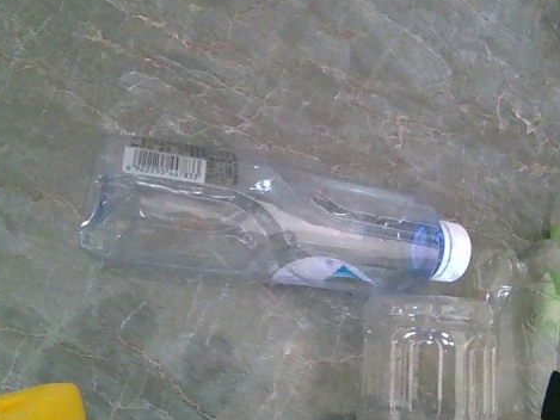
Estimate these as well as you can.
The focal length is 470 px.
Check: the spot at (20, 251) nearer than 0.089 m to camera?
no

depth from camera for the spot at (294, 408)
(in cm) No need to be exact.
about 23 cm

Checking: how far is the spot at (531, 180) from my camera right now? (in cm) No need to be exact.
about 31 cm

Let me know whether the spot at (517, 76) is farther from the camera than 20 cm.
yes

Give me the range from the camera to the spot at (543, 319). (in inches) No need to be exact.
about 9 in

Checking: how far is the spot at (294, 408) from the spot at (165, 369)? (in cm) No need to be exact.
about 7 cm

